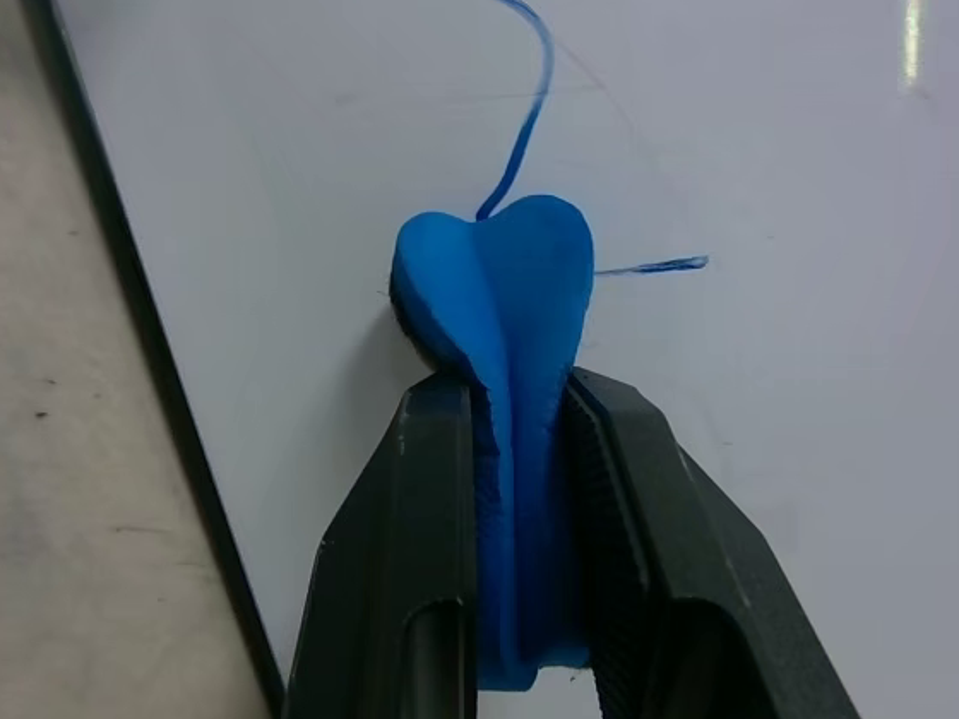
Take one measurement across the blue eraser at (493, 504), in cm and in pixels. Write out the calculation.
Actual size ≈ 6.5 cm
Endpoints: (493, 216), (493, 689)
Size in the image = 689 − 216 = 473 px
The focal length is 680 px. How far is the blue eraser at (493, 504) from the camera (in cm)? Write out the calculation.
Depth = focal length × actual size / size in the image = 680 × 6.5 / 473 = 9.3 cm
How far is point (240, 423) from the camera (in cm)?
13.3
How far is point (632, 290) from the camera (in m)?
0.12
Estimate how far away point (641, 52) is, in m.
0.12
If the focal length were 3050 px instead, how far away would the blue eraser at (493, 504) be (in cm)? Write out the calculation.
Depth = focal length × actual size / size in the image = 3050 × 6.5 / 473 = 41.9 cm
